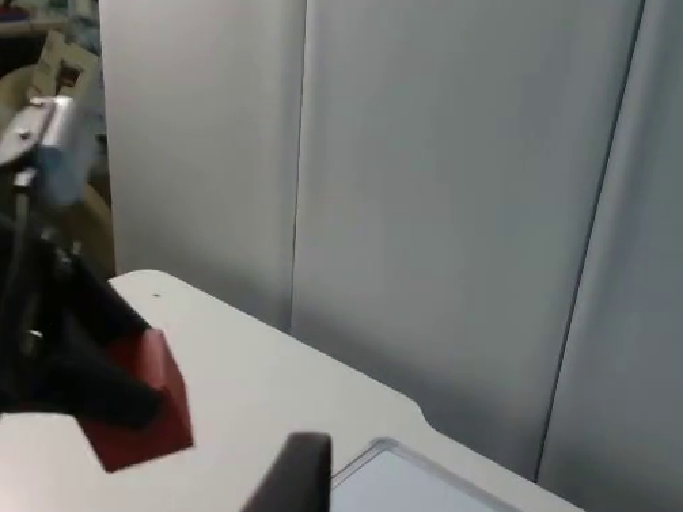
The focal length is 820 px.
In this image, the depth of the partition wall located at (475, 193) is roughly 0.873 metres.
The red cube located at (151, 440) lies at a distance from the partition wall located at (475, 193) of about 0.515 metres.
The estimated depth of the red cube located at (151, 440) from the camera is 0.451 metres.
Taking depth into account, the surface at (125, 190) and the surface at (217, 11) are 0.373 metres apart.
